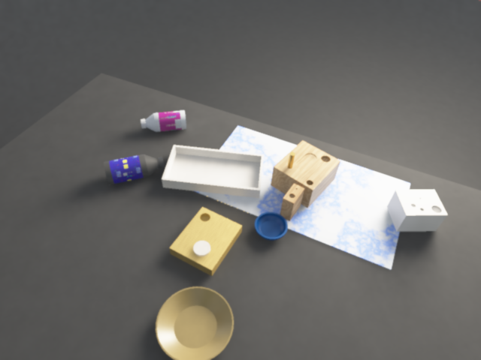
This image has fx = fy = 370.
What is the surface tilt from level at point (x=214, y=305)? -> 31 deg
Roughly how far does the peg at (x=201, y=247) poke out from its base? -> 0.7 centimetres
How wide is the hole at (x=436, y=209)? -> 2.6 centimetres
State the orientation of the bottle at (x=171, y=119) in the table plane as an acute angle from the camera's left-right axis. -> 12 deg
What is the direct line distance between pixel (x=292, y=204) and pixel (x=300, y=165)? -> 14.2 centimetres
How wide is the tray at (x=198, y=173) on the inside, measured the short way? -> 13.1 centimetres
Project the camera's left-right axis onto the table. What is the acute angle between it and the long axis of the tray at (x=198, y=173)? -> 6 deg
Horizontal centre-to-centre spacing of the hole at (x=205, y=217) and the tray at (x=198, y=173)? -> 17.7 centimetres
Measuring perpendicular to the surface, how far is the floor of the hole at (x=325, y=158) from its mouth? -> 1.0 centimetres
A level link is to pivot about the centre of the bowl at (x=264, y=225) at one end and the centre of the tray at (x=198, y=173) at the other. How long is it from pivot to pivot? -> 24.8 centimetres
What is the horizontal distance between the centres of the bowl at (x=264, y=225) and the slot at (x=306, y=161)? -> 20.8 centimetres
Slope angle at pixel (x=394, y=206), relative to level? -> 90 deg
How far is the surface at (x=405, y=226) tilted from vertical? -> 0 deg
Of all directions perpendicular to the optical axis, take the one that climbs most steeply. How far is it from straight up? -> 47 deg
